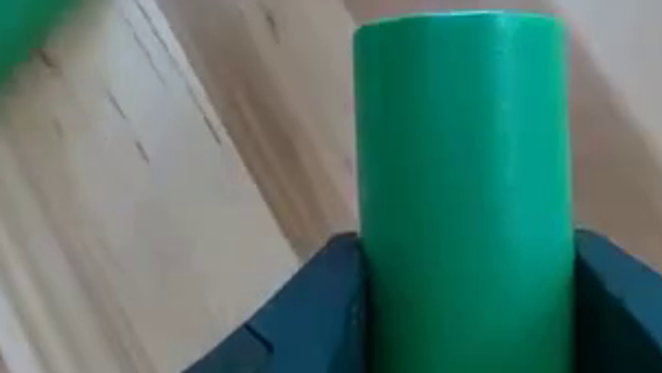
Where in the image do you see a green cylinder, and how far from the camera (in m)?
(463, 240), 0.088 m

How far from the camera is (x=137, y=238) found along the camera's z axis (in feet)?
0.650

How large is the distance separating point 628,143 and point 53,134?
0.509ft

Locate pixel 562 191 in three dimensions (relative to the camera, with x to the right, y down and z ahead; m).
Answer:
(0.031, 0.001, 0.092)

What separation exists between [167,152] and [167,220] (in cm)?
1.8

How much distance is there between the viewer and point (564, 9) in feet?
0.552

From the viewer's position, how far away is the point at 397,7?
7.11 inches

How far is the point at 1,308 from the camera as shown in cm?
20.9

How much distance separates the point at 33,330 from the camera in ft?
0.675

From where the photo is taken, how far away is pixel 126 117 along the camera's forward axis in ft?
0.660

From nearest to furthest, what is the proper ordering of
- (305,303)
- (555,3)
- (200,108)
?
(305,303) → (555,3) → (200,108)

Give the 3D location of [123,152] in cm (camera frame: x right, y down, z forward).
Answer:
(-5.6, -1.0, 20.1)

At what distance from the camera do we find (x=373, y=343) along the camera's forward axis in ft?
0.316

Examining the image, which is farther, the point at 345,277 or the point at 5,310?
the point at 5,310

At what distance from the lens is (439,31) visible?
0.289 feet

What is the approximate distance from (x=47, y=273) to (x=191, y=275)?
4.4 cm

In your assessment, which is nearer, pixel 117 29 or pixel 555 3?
pixel 555 3

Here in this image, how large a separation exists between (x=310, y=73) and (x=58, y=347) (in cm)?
10.2
